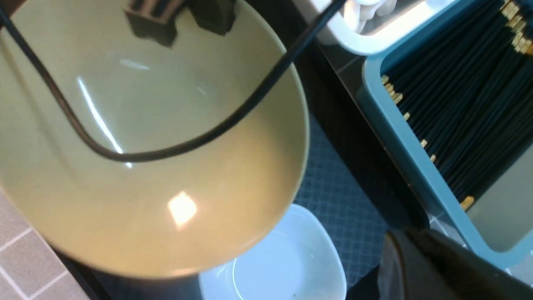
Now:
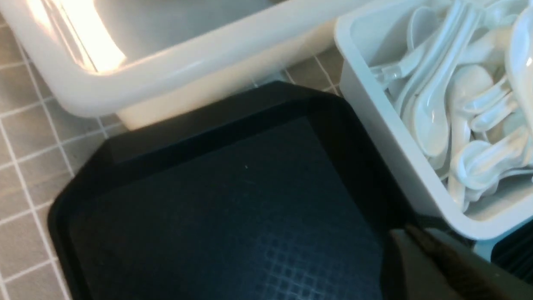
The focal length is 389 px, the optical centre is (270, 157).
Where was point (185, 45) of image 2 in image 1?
out of view
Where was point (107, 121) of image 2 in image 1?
out of view
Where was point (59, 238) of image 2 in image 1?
out of view
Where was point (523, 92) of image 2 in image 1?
out of view
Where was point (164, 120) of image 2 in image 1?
out of view
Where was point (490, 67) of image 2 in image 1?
out of view
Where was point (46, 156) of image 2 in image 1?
out of view
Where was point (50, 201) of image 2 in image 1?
out of view
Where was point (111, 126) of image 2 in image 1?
out of view
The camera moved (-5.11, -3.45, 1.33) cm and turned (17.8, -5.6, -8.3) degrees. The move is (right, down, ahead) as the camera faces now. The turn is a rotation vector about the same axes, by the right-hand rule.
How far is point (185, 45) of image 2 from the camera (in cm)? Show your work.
Same point in image 1: out of view, so can't triangulate
Estimated depth ~ 25.0 cm
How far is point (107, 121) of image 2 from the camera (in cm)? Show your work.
Same point in image 1: out of view, so can't triangulate
Estimated depth ~ 37.2 cm
